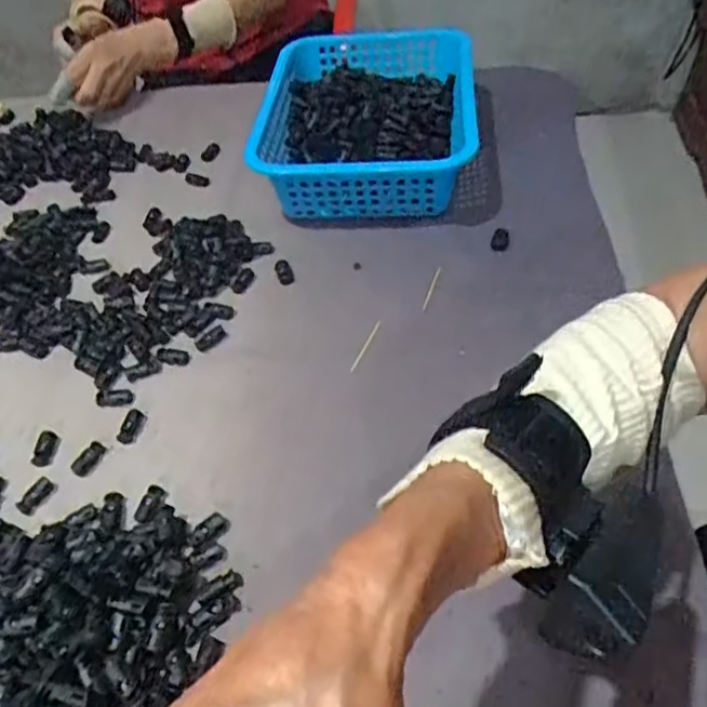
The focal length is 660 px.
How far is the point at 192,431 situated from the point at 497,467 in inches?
13.10

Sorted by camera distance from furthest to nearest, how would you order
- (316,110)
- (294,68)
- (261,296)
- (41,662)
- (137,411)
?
(294,68) > (316,110) > (261,296) > (137,411) > (41,662)

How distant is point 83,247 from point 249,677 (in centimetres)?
59.7

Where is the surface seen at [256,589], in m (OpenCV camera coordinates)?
(-0.062, 0.151, 0.420)

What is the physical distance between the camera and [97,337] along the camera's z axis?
22.68 inches

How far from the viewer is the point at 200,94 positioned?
2.936ft

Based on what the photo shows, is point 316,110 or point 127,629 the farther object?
point 316,110

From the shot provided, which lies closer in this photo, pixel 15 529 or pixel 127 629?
pixel 127 629

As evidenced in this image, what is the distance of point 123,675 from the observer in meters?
0.366

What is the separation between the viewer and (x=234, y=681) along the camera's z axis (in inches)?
6.48

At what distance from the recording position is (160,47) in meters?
0.872

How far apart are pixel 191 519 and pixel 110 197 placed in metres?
0.428

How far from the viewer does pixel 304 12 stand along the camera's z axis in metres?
1.064

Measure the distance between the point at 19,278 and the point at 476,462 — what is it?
560 millimetres

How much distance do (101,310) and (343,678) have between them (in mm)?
507

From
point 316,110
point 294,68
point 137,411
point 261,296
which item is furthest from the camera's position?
point 294,68

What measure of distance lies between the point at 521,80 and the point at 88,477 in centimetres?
68.1

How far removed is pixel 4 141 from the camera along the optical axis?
815mm

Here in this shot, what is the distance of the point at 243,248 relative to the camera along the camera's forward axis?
0.644 metres

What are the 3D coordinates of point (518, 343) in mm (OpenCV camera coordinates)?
(137, -9, 546)

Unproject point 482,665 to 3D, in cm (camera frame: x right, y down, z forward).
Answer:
(7.4, 17.8, 37.5)

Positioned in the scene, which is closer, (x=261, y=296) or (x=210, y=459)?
(x=210, y=459)

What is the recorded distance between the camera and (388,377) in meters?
0.533
